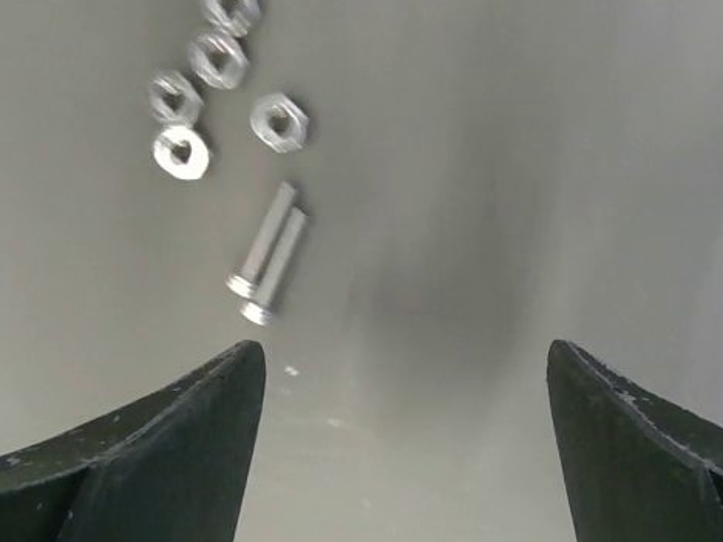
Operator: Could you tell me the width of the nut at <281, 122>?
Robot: 2 centimeters.
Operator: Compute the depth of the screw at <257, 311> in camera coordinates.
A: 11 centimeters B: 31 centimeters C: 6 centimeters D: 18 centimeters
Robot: D
